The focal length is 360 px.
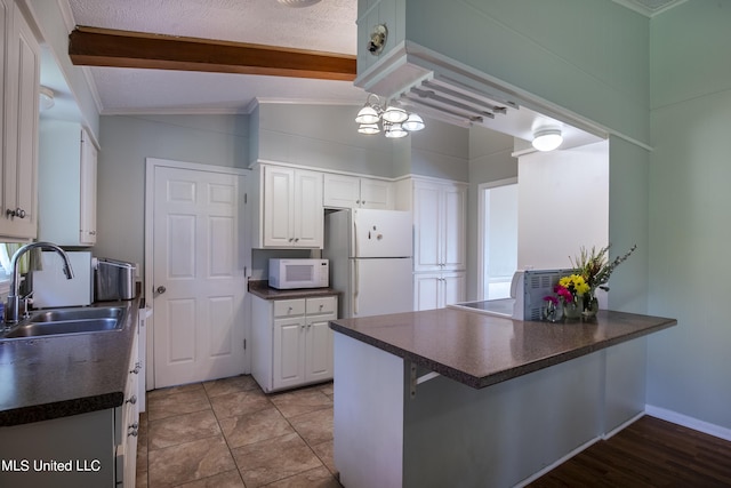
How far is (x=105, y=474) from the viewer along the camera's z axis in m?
1.00

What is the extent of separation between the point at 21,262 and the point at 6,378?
136 cm

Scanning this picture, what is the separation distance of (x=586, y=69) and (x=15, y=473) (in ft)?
9.90

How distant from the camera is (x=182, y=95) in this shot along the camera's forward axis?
2.97 m

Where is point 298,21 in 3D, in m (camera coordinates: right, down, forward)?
(-0.40, -1.34, 2.17)

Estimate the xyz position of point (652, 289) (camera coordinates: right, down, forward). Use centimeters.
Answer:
(220, 35, 275)

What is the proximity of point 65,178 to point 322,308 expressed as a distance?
2089 millimetres

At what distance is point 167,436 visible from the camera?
2441 millimetres

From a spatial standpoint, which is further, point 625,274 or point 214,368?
point 214,368

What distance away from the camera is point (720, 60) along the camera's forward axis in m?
2.45

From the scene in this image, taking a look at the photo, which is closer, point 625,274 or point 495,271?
point 625,274

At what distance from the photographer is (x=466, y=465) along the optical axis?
1690mm

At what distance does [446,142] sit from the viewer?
421 centimetres

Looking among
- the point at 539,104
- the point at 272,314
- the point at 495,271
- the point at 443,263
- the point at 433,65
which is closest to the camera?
the point at 433,65

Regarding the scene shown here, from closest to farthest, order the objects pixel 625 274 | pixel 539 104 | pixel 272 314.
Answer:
pixel 539 104, pixel 625 274, pixel 272 314

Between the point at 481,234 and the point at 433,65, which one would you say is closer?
the point at 433,65

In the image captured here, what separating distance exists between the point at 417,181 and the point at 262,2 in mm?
2432

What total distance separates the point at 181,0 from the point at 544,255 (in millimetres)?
2768

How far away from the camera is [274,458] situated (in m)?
2.21

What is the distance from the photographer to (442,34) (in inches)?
58.1

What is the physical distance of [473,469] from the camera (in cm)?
171

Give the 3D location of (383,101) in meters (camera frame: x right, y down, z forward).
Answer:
(0.14, -1.16, 2.91)

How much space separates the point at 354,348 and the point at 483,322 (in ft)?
2.29
